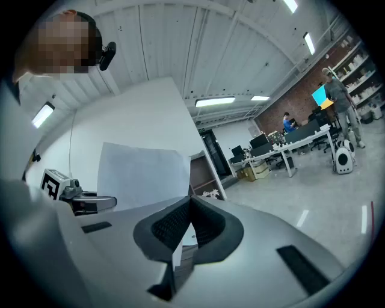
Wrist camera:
Q1. If you measured from the camera, would the spot at pixel (141,114) or the spot at pixel (213,134) be closer?
A1. The spot at pixel (141,114).

Q2. Of the two, the spot at pixel (185,124) and the spot at pixel (269,110), which is closest to the camera?
A2. The spot at pixel (185,124).

Q3. Give me the depth of the spot at pixel (155,108).
A3. 113.9 cm.

